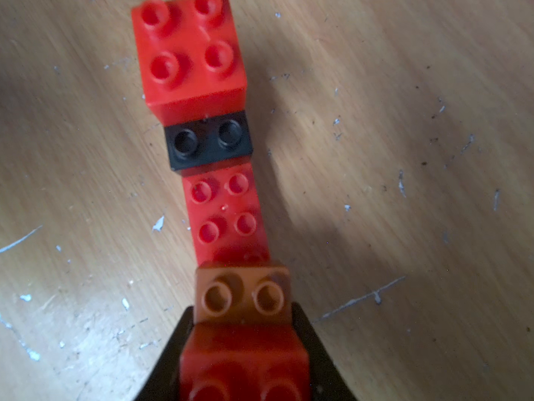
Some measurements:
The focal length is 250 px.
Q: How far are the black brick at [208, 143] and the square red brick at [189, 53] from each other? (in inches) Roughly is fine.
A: 1in
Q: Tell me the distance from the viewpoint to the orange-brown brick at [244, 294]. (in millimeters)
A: 74mm
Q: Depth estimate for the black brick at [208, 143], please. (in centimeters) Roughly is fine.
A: 9cm
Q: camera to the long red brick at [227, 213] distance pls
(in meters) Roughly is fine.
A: 0.09m
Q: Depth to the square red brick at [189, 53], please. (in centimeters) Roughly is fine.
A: 8cm
